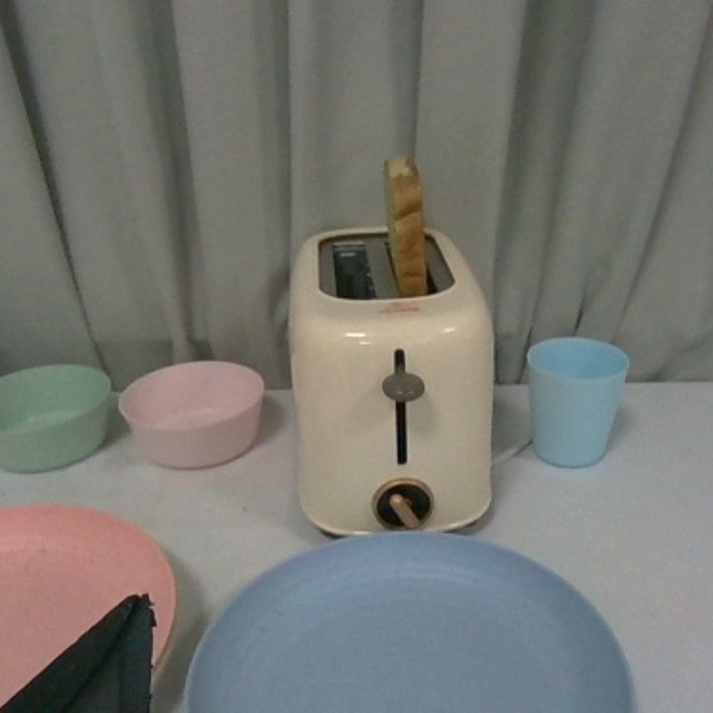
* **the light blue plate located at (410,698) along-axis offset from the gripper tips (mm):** 198
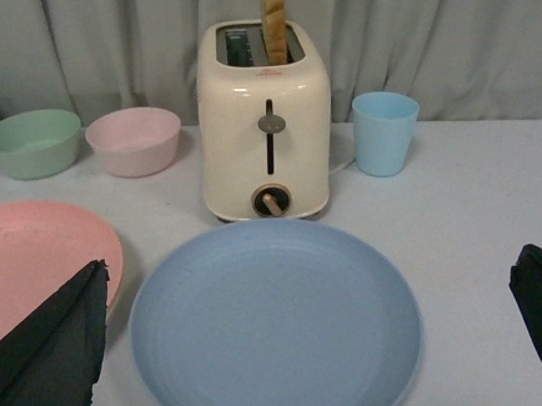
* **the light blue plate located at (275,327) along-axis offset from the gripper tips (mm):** 198
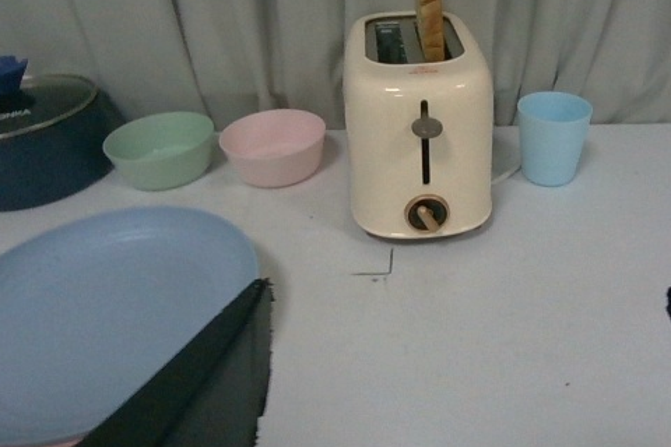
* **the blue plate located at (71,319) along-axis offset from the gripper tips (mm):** 236
